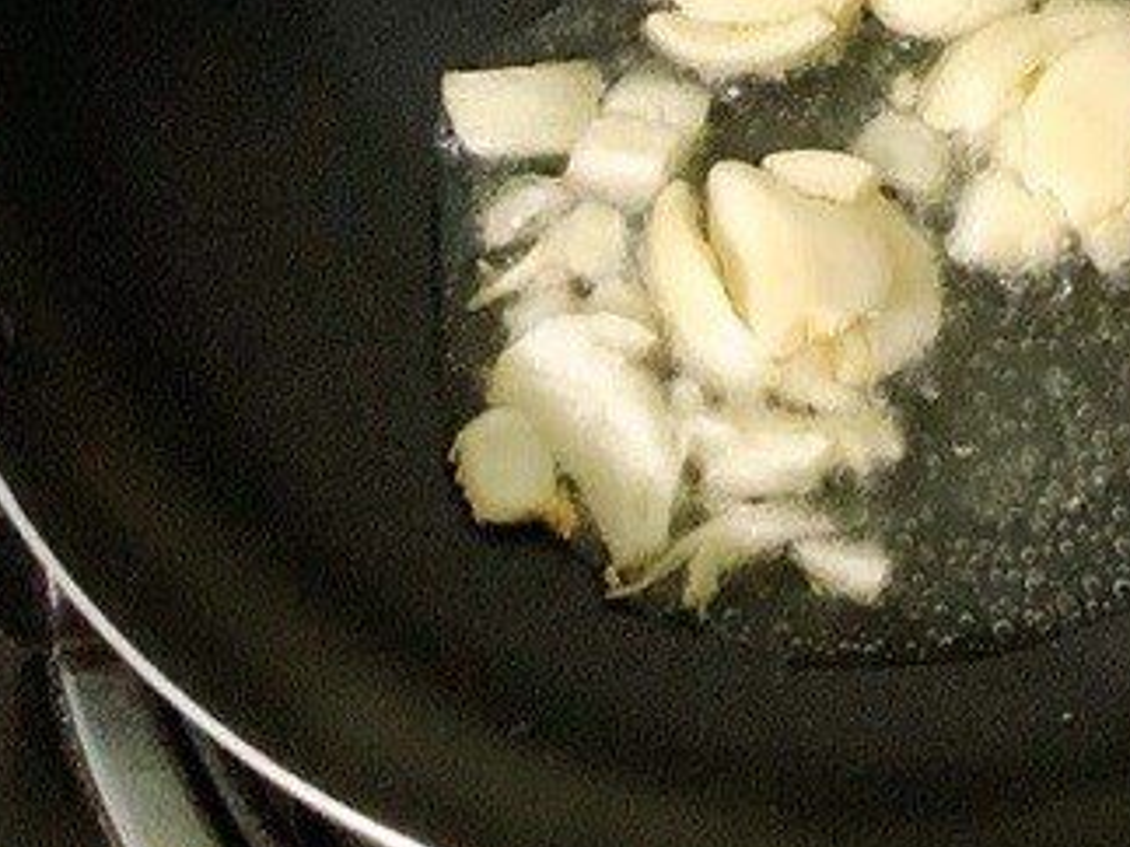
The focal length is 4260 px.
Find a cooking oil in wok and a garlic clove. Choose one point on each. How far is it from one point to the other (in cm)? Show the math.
Cooking oil in wok: pixel (1016, 369), depth ≈ 63.0 cm
Garlic clove: pixel (599, 425), depth ≈ 61.5 cm
Offset in the image plane ≈ 6.1 cm
Depth offset = 63.0 - 61.5 = 1.5 cm
Distance = √(offset in the image plane² + depth offset²) = √(6.1² + 1.5²) = 6.3 cm
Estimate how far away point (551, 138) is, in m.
0.645
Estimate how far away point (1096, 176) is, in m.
0.634
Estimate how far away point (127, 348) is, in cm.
59.0
